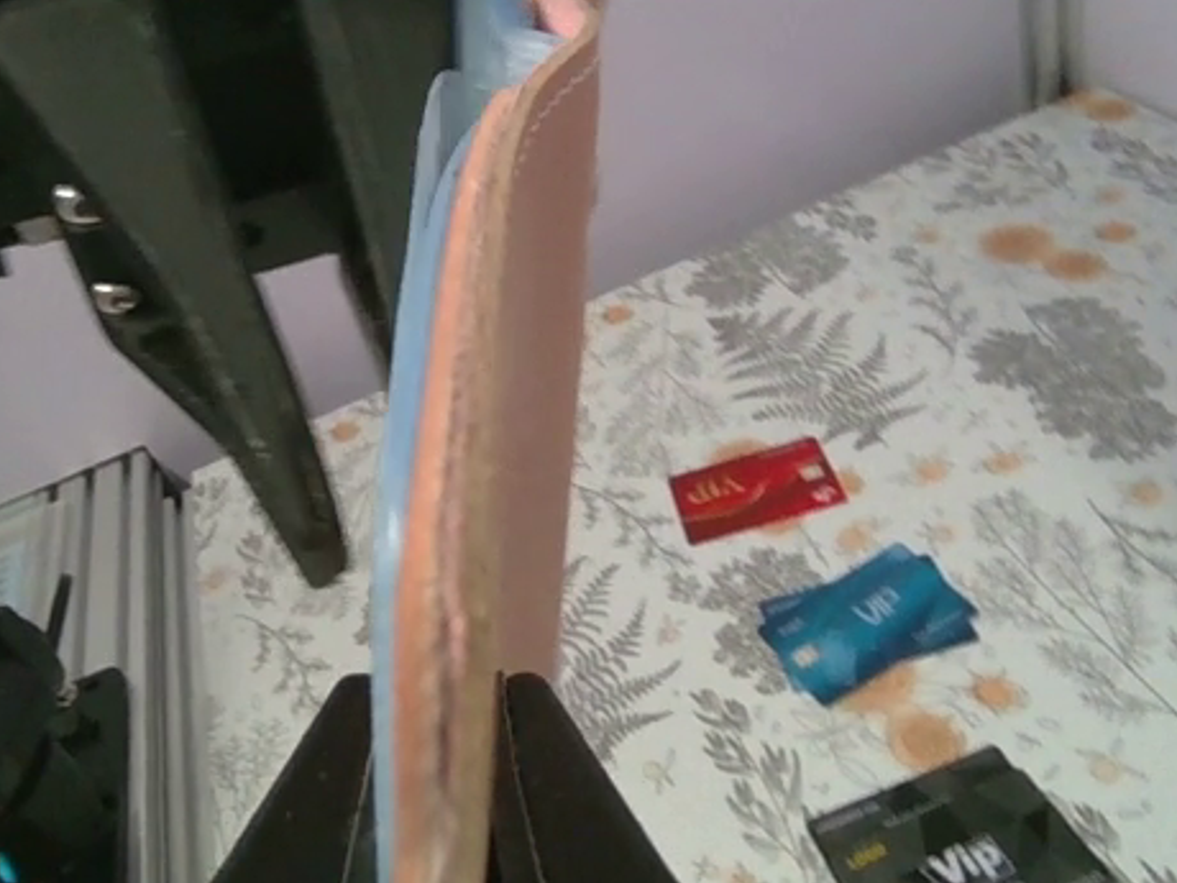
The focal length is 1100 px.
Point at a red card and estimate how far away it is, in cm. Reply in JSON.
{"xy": [771, 485], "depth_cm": 59.8}
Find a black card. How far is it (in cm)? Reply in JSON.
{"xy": [960, 861], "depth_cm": 42.0}
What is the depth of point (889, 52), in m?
0.776
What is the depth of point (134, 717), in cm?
62.0
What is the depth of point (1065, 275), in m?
0.644
